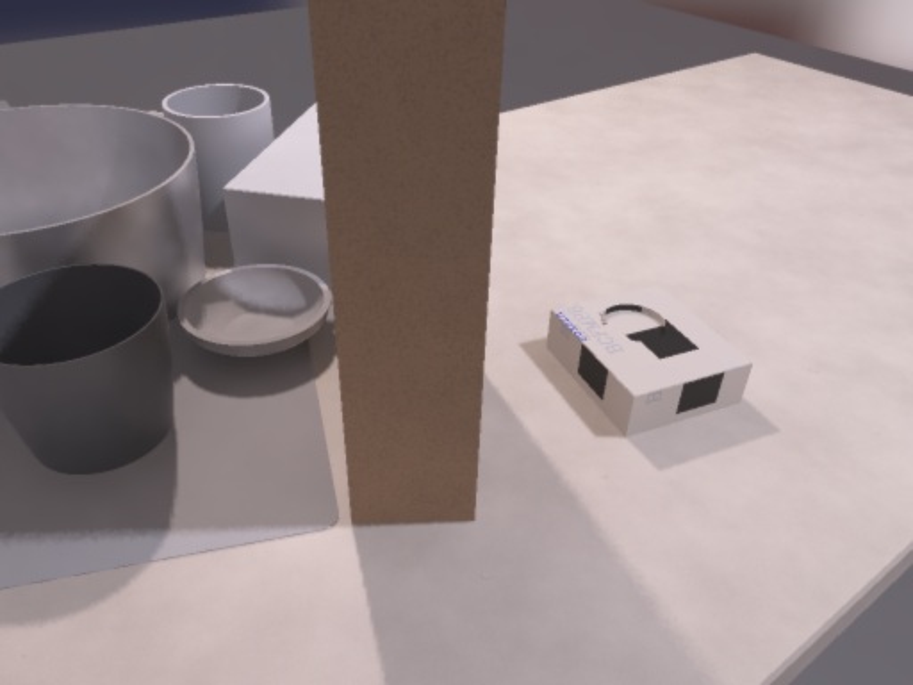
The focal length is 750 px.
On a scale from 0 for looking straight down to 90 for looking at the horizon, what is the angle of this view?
54°

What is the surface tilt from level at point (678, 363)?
0°

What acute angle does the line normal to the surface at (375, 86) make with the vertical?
90°

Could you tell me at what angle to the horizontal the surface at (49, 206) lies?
83°

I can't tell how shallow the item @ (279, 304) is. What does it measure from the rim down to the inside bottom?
2 cm

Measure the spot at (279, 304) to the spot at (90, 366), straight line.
17 cm

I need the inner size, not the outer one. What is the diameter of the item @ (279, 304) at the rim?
8 cm

